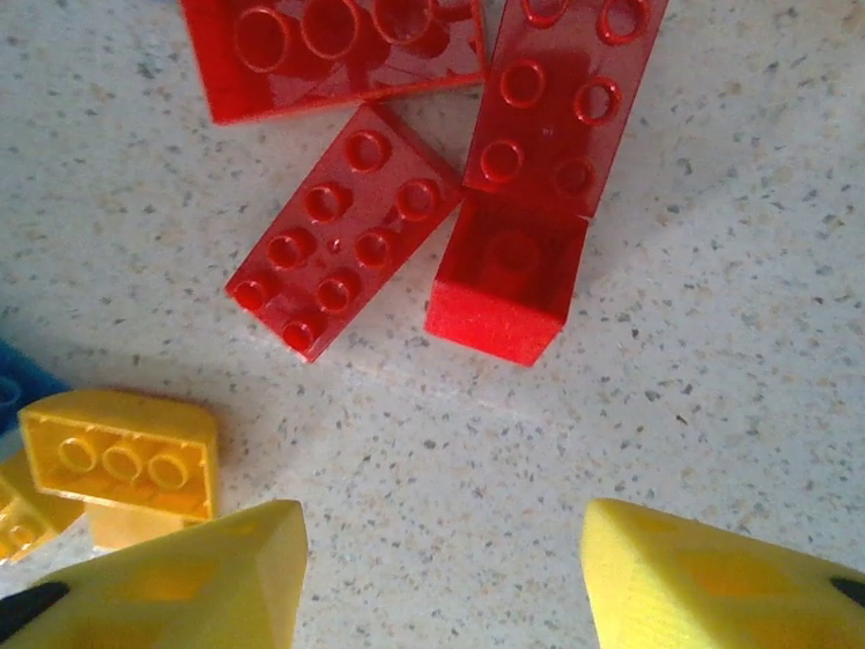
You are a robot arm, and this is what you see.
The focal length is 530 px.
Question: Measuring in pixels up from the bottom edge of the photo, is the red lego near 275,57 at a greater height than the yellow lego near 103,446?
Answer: yes

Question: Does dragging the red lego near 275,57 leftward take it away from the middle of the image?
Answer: yes

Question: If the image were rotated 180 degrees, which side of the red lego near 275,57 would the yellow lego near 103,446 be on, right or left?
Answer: right

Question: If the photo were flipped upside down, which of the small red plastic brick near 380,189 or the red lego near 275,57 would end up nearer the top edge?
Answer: the small red plastic brick

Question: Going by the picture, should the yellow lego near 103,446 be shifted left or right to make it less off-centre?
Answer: right

